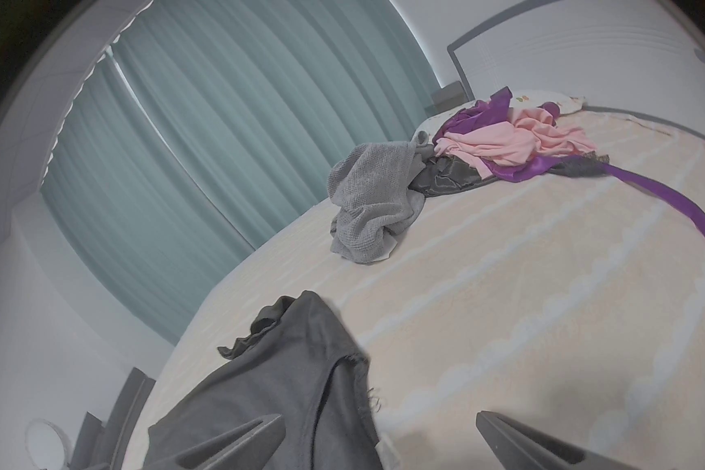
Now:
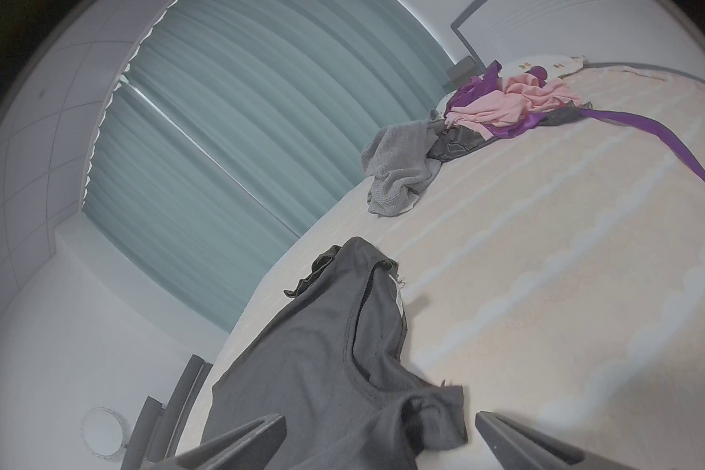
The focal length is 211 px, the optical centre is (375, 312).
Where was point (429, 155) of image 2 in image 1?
[411, 186]
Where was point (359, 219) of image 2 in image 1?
[318, 252]
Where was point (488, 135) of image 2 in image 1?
[487, 172]
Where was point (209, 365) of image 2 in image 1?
[151, 381]
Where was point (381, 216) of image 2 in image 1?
[346, 259]
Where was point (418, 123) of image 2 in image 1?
[405, 145]
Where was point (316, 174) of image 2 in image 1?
[280, 184]
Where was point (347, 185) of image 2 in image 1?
[311, 200]
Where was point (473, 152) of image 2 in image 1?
[466, 191]
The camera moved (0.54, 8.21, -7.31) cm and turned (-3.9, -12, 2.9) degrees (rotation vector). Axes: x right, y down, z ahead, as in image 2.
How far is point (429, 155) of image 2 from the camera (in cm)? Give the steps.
In image 1: (411, 186)
Lens distortion: too large to triangulate
Estimated depth ≈ 36.8 cm
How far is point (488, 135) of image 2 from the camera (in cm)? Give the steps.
In image 1: (487, 172)
Lens distortion: too large to triangulate
Estimated depth ≈ 28.4 cm
